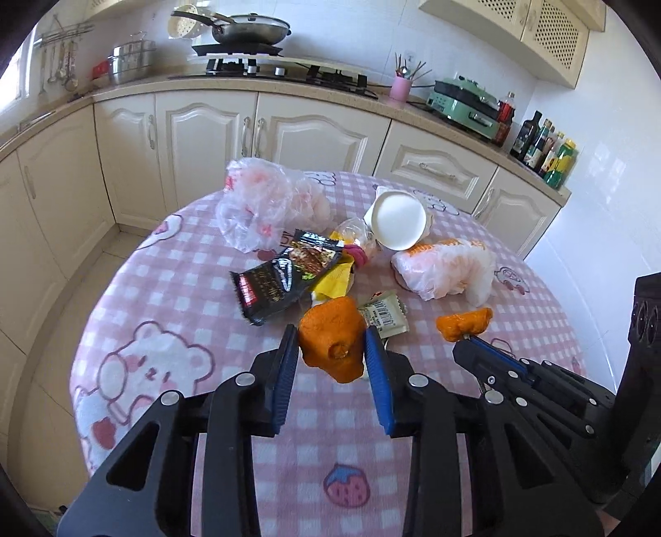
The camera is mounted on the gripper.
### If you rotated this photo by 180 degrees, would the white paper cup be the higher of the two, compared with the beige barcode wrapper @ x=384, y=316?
no

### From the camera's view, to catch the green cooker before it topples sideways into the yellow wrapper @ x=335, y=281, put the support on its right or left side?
left

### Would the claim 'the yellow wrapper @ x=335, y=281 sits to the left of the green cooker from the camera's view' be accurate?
yes

